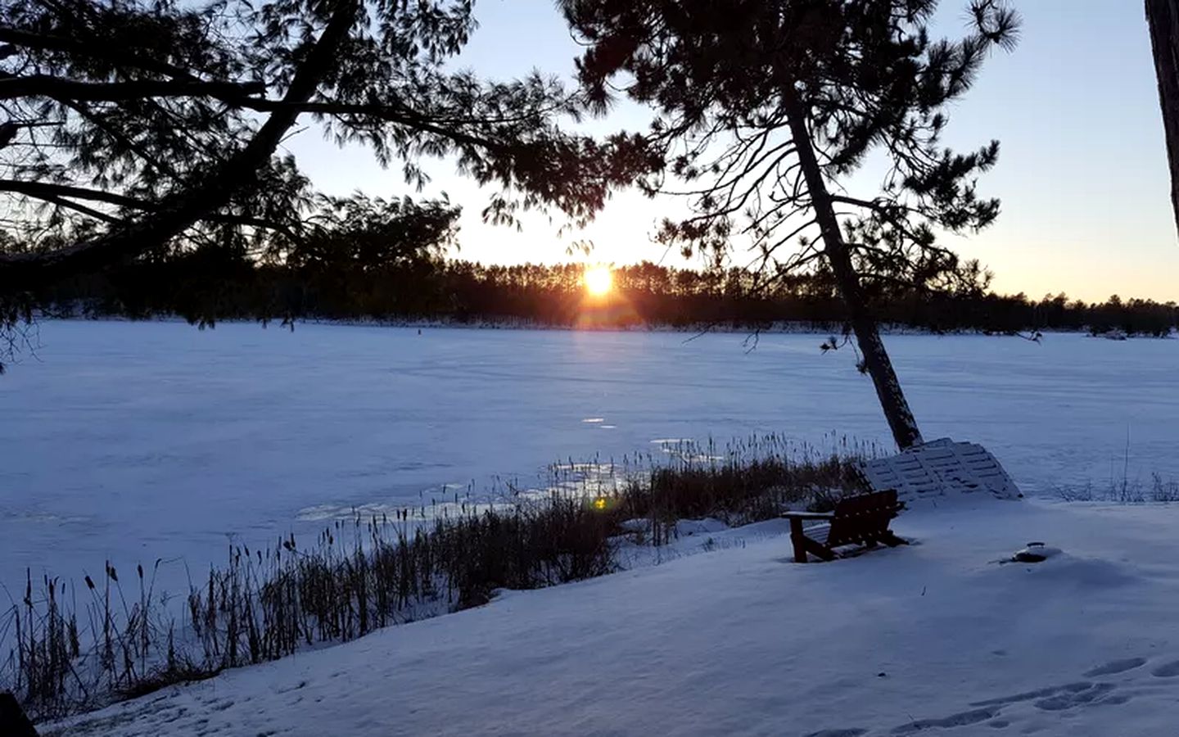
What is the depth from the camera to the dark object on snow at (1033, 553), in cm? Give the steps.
Opposite edges: (1013, 553), (1061, 553)
True span across the line of sight ~ 31.1 cm
Span in the image = 1061 - 1013 = 48 px
Focal length ~ 830 px
Distance from the camera = focal length * true span / span in the image = 830 * 31.1 / 48 = 537.8 cm
